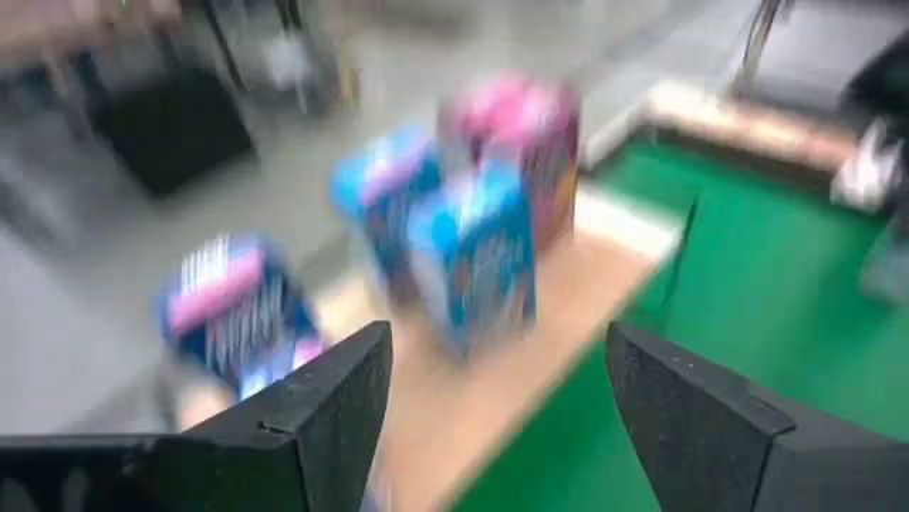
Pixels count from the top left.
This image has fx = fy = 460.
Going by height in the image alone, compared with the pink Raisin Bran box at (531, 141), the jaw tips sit lower.
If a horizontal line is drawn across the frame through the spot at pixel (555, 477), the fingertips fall above it.
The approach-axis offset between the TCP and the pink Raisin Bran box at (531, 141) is 9.2 inches.
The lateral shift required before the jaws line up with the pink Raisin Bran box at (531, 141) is 1.6 inches right.
